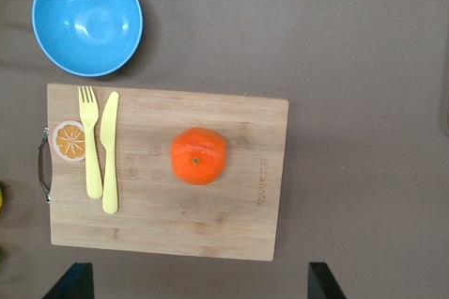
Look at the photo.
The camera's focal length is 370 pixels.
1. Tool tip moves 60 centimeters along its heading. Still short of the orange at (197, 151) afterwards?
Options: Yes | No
No
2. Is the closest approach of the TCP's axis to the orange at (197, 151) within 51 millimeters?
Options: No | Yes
Yes
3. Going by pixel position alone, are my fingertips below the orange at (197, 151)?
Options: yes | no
yes
